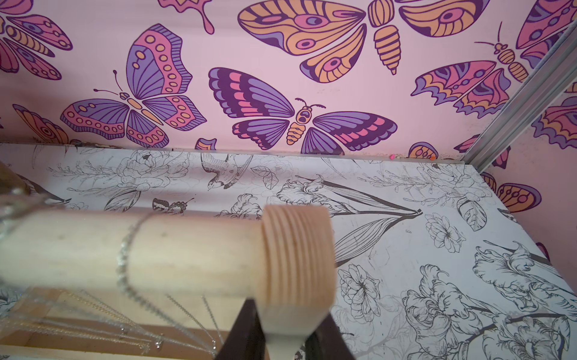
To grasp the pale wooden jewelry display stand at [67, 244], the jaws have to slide left.
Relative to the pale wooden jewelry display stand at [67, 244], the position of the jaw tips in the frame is lower.
